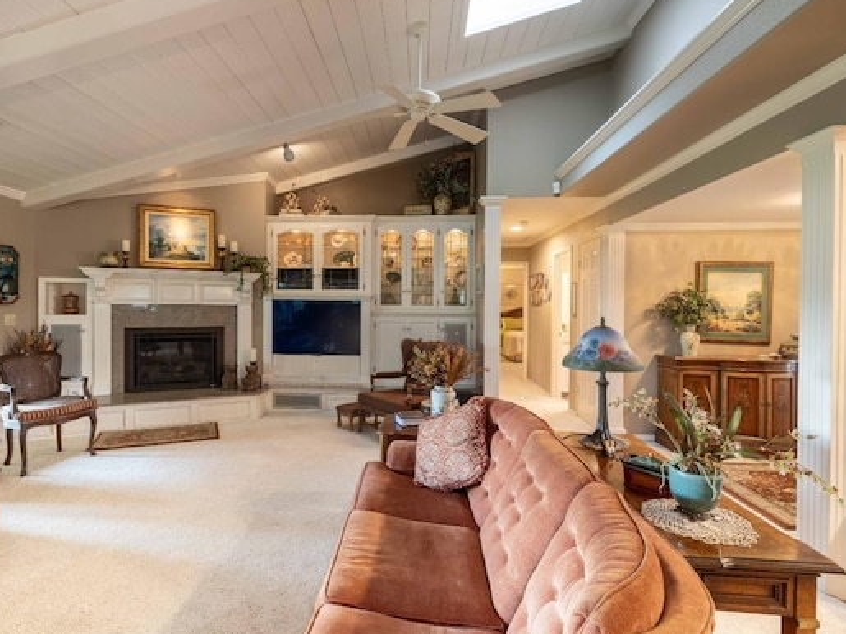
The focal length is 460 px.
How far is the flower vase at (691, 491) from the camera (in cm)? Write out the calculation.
Edges: (668, 486), (722, 486)
Actual size ≈ 17.7 cm
Apparent size = 722 - 668 = 54 px
Depth = focal length * actual size / apparent size = 460 * 17.7 / 54 = 150.8 cm
